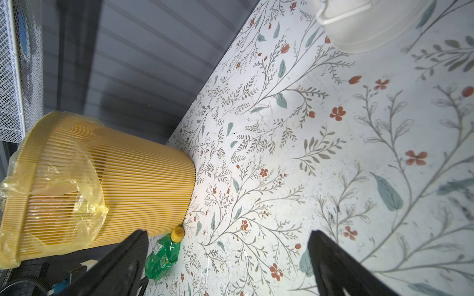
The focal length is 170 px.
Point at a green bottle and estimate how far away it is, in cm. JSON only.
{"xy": [162, 259], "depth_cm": 42.2}
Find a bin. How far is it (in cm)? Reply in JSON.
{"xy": [92, 184], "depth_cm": 28.7}
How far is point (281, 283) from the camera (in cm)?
21.3
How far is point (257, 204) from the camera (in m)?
0.27
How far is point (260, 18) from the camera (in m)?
0.36
